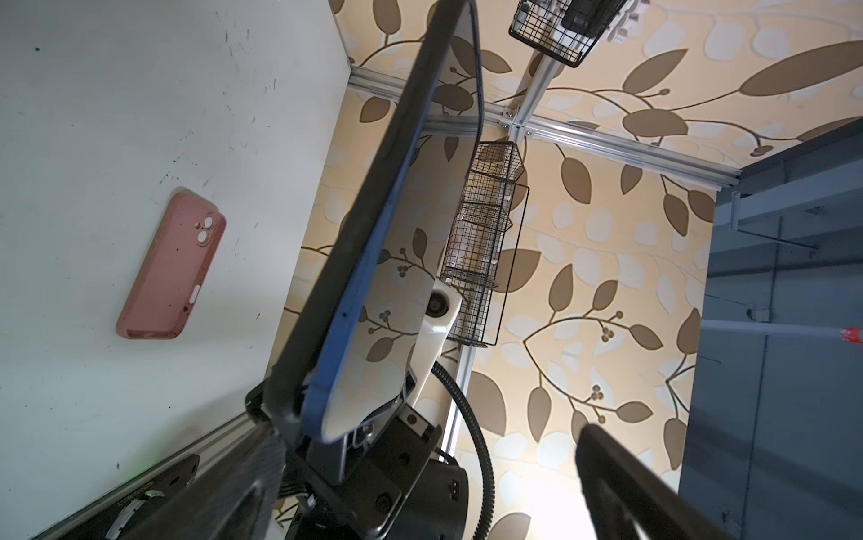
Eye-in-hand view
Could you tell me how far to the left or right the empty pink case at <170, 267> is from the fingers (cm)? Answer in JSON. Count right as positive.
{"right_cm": -28}
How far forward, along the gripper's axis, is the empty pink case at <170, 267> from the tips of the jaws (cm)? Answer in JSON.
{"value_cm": 24}
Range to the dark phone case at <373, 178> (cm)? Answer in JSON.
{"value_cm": 8}
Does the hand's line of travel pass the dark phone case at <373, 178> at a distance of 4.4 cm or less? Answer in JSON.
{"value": false}
